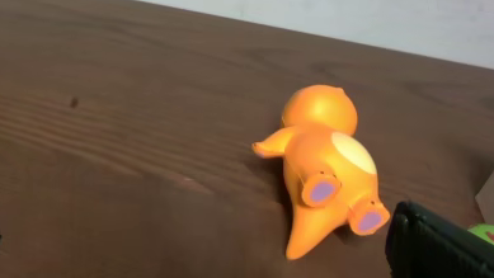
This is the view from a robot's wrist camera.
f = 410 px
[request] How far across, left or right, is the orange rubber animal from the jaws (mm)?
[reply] right: 94 millimeters
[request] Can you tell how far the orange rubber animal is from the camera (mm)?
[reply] 267 millimeters
